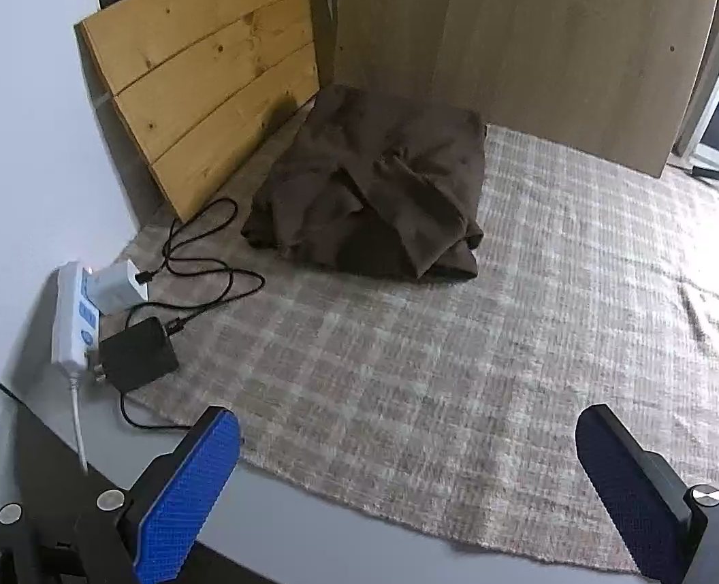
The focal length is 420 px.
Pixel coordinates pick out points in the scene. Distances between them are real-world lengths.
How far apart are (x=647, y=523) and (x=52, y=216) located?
46.8cm

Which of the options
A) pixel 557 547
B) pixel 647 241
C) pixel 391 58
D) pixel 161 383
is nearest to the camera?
pixel 557 547

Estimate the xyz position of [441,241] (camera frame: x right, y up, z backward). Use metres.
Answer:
(0.072, 0.045, -0.365)

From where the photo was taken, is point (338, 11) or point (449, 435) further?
point (338, 11)

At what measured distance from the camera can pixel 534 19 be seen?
1.431ft

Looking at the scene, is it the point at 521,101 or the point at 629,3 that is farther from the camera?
the point at 521,101

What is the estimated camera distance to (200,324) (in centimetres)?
35.7

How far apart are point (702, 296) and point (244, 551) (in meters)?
0.527

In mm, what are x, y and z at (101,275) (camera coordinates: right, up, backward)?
(-252, 15, -351)

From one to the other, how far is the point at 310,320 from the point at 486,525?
21.8 cm

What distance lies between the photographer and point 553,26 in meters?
0.432

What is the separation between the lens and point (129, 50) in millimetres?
316

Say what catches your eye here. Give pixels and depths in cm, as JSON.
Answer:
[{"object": "checked cloth", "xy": [483, 330], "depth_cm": 35.2}, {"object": "white table", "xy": [306, 548], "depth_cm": 25.1}, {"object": "larger pale board", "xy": [524, 10], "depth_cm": 43.3}]

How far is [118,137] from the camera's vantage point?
375mm

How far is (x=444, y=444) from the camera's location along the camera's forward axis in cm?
29.5

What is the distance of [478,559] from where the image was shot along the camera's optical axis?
241 mm

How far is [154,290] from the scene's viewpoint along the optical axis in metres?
0.379

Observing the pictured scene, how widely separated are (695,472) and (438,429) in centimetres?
24.5
